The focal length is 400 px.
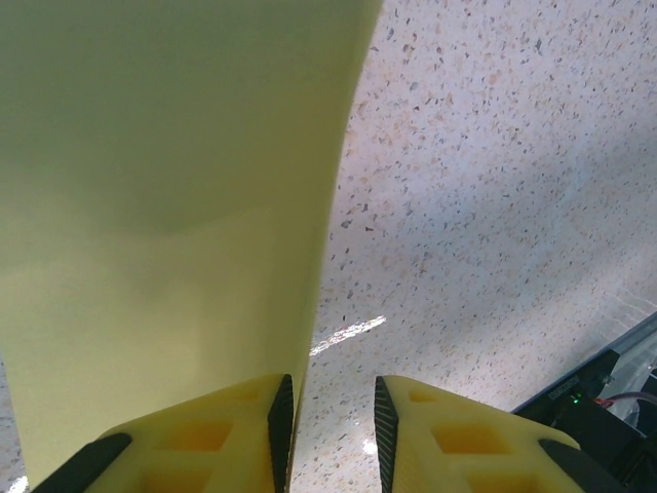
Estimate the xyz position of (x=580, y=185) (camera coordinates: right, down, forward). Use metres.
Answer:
(0.151, -0.036, 0.238)

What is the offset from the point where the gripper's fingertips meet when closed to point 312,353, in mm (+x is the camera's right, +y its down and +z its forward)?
(-8, 13, 81)

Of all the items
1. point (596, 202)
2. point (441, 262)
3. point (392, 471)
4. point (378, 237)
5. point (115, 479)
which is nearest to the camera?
point (115, 479)

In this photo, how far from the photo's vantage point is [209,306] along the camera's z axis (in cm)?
13.5

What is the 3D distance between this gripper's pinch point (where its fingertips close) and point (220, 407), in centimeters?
3.0

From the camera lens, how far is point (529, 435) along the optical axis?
6.2 cm

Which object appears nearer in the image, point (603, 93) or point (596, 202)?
point (603, 93)

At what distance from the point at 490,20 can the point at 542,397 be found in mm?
353

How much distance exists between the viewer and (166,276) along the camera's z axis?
4.79 inches

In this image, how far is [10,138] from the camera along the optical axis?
88 millimetres

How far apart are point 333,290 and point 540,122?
128 mm

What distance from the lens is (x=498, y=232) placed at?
21.1cm

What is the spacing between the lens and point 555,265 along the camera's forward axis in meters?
0.269

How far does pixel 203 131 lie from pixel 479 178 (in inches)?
5.01

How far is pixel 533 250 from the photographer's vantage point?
0.241 metres

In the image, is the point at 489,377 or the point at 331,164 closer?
the point at 331,164

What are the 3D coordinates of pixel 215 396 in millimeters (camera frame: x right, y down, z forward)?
(-22, 29, 76)

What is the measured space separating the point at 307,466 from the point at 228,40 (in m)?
0.205

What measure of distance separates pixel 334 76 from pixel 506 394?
12.05 inches

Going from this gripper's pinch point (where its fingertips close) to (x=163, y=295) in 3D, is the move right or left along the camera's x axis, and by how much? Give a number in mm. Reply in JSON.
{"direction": "left", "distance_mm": 52}

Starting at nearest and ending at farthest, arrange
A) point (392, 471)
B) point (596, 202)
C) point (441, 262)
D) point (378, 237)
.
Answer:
point (392, 471) → point (378, 237) → point (441, 262) → point (596, 202)

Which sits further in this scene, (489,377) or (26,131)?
(489,377)

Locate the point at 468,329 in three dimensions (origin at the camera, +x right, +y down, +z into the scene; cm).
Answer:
(8.5, 5.0, 24.1)

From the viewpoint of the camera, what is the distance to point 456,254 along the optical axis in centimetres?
19.9

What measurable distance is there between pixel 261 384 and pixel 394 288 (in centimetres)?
11.3

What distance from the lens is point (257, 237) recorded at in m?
0.133

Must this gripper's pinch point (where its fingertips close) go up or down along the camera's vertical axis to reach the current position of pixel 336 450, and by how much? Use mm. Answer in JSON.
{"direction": "down", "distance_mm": 79}
